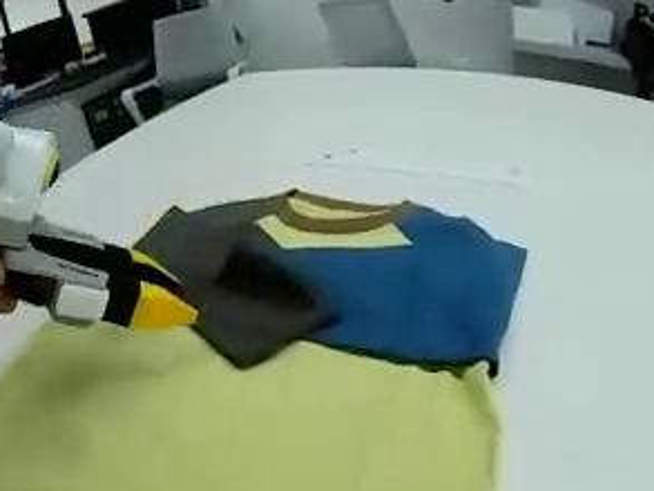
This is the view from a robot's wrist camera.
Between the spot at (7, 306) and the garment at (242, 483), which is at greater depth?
It would be the spot at (7, 306).
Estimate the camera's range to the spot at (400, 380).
Looks like 27.1 centimeters.
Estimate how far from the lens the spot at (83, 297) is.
Its depth is about 25.1 centimeters.
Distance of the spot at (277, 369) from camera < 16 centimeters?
No
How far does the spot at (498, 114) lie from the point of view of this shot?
Looks like 71.2 centimeters.
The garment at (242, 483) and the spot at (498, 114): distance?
They're about 68.1 centimeters apart.
